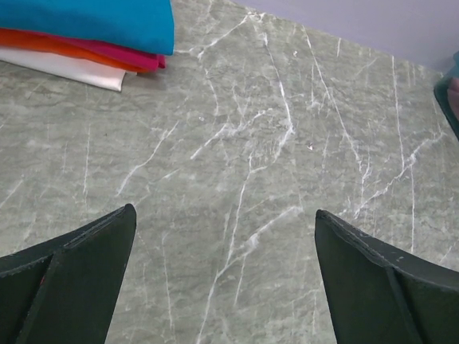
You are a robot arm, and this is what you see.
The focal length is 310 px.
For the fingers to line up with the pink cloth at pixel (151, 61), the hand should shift 4 inches to the left.
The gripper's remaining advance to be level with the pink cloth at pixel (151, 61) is 11 inches.
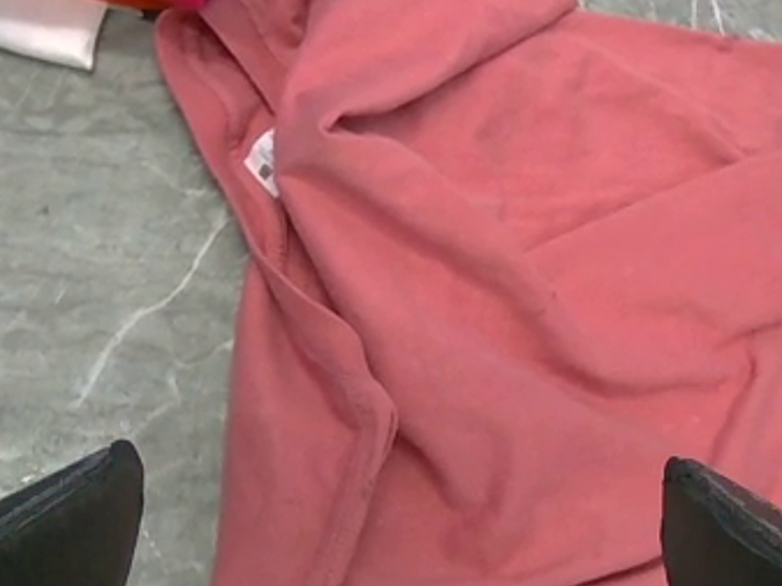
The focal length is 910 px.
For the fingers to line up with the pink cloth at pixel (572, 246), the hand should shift 3 inches to the right.
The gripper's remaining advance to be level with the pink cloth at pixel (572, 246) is 10 inches.
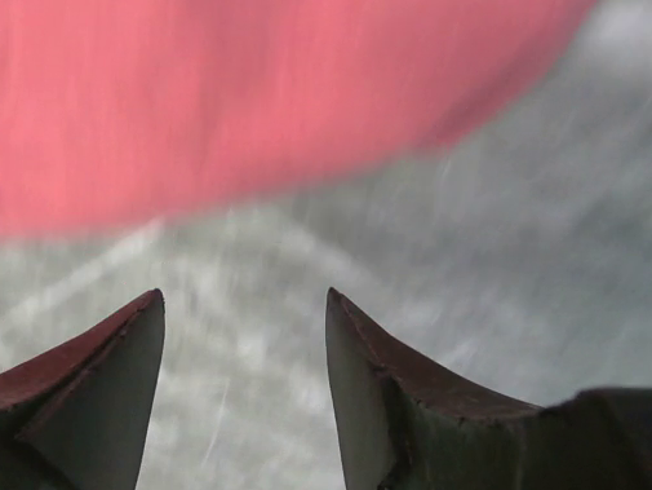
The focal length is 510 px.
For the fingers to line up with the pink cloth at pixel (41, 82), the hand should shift 3 inches to the left.
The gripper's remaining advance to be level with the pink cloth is 3 inches.
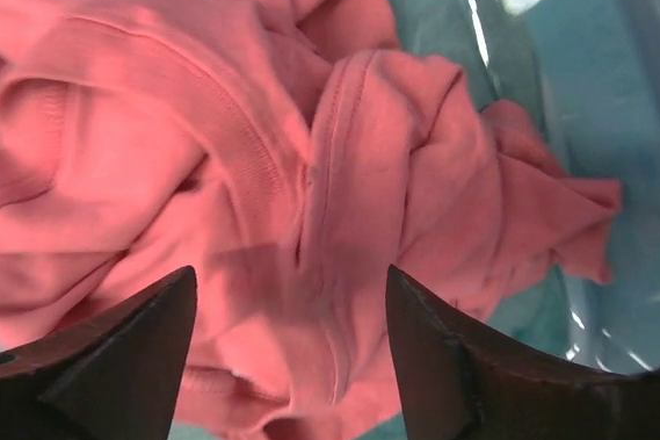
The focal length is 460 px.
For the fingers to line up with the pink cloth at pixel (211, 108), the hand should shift 1 inch to the left.
